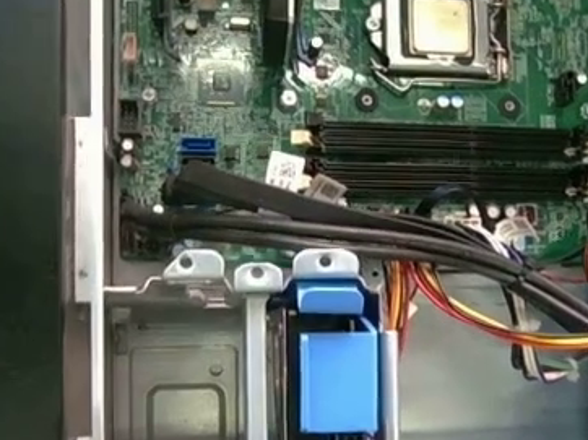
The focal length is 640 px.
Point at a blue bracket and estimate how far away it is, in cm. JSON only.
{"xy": [338, 359], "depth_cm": 16.9}
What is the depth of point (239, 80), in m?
0.311
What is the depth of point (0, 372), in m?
0.142
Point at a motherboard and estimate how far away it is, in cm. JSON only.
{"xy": [374, 57], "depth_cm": 32.1}
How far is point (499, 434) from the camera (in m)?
0.339
